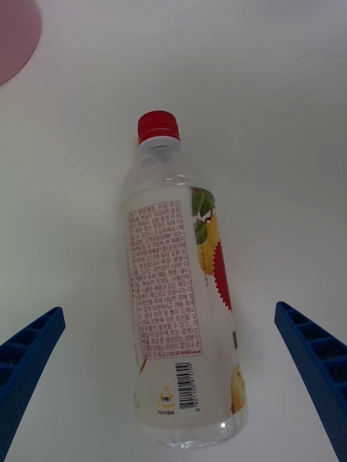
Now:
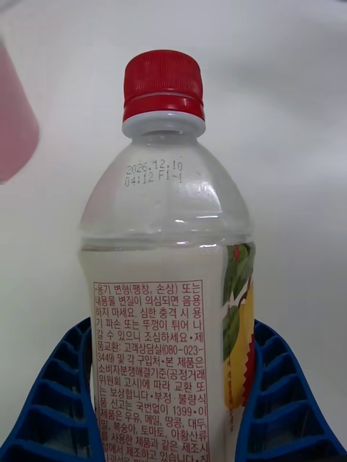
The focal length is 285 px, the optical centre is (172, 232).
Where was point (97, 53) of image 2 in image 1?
out of view
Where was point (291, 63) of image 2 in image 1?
out of view
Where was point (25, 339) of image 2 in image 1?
[72, 204]
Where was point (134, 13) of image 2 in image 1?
out of view
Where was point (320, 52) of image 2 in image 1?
out of view
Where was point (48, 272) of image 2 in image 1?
[80, 149]
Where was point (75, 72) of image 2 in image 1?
out of view
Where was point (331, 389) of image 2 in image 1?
[335, 221]
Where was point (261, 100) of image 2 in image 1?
out of view
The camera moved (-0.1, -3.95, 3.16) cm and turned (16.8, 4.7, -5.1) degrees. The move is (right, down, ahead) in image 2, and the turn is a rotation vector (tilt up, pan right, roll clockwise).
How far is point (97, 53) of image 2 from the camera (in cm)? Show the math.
Same point in image 1: out of view, so can't triangulate
Depth ≈ 37.5 cm
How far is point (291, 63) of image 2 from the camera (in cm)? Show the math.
Same point in image 1: out of view, so can't triangulate
Depth ≈ 37.7 cm
